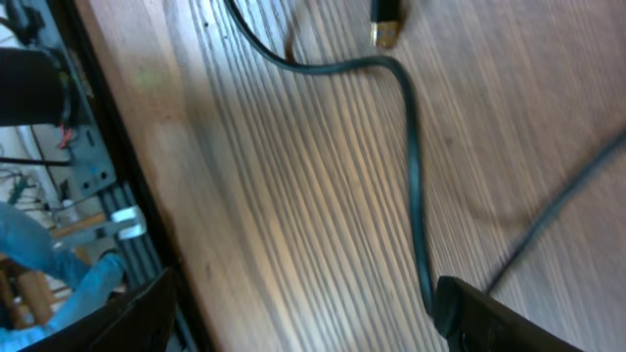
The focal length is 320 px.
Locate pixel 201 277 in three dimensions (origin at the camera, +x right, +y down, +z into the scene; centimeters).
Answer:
(-10.0, 9.5, 29.4)

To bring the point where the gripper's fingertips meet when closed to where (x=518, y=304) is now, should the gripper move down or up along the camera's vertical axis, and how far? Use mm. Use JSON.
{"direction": "down", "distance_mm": 37}

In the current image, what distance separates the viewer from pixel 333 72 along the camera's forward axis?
0.630 feet

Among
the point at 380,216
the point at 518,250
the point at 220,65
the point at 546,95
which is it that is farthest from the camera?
the point at 220,65

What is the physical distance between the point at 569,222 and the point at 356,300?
5.27 inches

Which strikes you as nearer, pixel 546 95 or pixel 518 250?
pixel 546 95

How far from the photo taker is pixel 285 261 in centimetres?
24.4

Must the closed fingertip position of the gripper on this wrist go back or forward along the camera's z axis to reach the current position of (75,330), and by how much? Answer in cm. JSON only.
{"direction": "back", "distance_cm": 3.4}

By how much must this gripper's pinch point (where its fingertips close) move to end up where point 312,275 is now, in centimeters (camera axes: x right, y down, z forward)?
(0.2, 3.9, 14.0)

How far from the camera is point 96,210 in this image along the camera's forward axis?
0.965ft

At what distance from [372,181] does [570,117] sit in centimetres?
10.2

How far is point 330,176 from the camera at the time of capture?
21.1cm

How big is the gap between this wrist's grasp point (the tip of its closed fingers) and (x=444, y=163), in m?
0.12

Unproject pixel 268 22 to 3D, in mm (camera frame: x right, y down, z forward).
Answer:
(-27, -100, 206)

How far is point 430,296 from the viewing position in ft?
0.64

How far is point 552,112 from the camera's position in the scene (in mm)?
150

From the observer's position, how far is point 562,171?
0.15 meters

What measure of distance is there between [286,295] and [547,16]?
9.32 inches

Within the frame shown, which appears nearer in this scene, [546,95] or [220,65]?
[546,95]

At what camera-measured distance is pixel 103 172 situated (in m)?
0.28

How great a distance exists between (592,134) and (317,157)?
0.466 ft

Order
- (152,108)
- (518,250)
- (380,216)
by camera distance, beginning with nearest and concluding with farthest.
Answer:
(518,250), (380,216), (152,108)

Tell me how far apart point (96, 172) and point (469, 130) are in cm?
29.8

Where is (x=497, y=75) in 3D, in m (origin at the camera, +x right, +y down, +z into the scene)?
(0.093, -0.049, 0.156)

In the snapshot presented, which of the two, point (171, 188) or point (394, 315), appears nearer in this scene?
point (394, 315)

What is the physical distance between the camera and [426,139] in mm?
178
